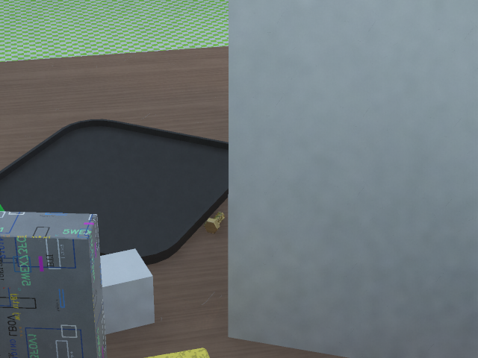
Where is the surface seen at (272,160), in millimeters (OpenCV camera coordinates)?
(29, -16, 853)

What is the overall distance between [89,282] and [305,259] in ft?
0.66

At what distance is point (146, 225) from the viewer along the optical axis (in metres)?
1.13

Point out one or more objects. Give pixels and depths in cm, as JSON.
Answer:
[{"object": "cube", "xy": [126, 291], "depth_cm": 94.2}]

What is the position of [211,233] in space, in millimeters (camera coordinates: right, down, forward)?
(-31, 61, 1125)

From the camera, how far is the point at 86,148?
1.31 meters

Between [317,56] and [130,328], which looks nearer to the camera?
[317,56]

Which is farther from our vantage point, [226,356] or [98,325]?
[226,356]

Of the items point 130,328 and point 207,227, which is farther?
point 207,227

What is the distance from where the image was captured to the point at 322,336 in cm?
92.1

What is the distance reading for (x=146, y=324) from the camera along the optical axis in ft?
3.17

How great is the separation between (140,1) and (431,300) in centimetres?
338.9

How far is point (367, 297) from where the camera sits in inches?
34.98

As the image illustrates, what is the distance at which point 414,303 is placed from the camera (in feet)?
2.88

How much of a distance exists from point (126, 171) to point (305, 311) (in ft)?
1.37

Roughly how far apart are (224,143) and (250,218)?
17.09 inches

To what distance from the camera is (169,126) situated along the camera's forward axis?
1.38 meters

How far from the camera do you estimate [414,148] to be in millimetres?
812
